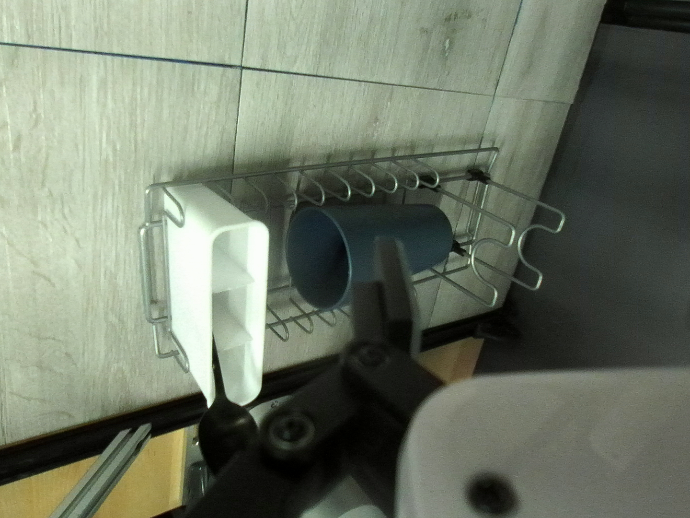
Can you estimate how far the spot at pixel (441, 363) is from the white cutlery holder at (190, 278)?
approximately 481 mm

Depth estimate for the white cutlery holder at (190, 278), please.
approximately 356 mm

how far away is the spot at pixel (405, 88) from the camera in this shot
approximately 494 mm

